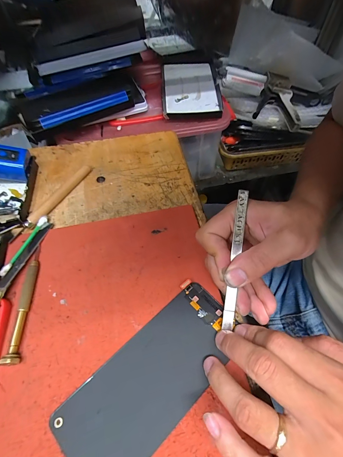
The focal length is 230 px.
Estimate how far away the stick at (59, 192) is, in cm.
27.7
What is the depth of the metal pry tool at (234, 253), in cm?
20.1
